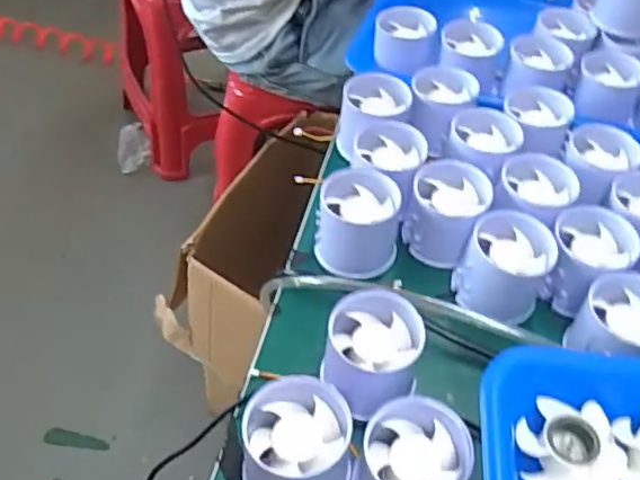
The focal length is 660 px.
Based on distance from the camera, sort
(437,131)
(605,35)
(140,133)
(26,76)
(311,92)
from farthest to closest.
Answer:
1. (26,76)
2. (140,133)
3. (311,92)
4. (605,35)
5. (437,131)

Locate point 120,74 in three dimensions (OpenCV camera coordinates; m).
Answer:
(-0.533, -0.446, 1.792)

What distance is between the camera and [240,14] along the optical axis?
95.0cm

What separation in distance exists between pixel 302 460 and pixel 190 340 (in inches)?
25.97

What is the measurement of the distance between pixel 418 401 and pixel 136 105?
152.0cm

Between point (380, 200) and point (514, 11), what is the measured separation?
0.396 meters

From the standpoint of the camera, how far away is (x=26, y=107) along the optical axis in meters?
1.951

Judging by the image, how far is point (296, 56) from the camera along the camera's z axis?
3.195 ft

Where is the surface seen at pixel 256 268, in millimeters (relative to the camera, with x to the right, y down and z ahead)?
(-76, 34, 816)

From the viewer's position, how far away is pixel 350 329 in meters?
0.374

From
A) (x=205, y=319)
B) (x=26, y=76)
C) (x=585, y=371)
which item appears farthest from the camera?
(x=26, y=76)

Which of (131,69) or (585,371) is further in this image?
(131,69)

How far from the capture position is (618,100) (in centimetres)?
53.0

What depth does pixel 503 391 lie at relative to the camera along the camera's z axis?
295 mm

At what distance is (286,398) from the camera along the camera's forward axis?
1.114ft

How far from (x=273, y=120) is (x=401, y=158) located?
69.2cm

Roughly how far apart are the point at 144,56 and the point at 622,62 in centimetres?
140.0

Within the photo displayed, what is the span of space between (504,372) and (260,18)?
0.769 m

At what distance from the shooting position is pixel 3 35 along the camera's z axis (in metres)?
1.833

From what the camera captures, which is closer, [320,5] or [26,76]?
[320,5]

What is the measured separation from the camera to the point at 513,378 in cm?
29.7

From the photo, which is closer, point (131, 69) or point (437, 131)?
point (437, 131)

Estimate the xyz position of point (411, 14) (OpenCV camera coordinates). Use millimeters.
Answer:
(81, -198, 566)
